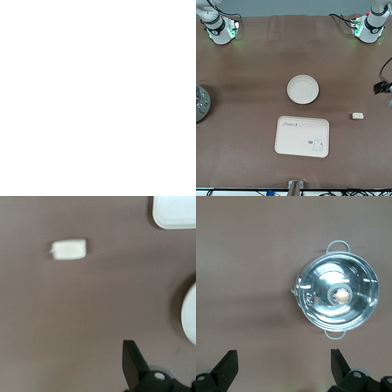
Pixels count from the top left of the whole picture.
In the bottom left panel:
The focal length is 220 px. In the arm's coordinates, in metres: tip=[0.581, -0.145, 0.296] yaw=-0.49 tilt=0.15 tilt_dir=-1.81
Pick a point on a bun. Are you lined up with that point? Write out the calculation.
Bun: at (70, 248)
Going straight down, the gripper lands at: (61, 266)
Gap right in the picture ≈ 0.018 m
Gap up in the picture ≈ 0.041 m
Picture right, in the arm's axes = (cos(yaw), sin(yaw)) = (cos(-0.49), sin(-0.49)) = (0.882, -0.471)
Picture up, in the arm's axes = (-sin(yaw), cos(yaw)) = (0.471, 0.882)
Move = gap right × picture right + gap up × picture up = 0.018 × (0.882, -0.471) + 0.041 × (0.471, 0.882) = (0.035, 0.028) m
Goal = tip + move = (0.581, -0.145) + (0.035, 0.028) = (0.616, -0.117) m
Length of the move = √(0.035² + 0.028²) = 0.045 m
Lined up (within 0.02 m)? 0.045 ≥ 0.02, so no
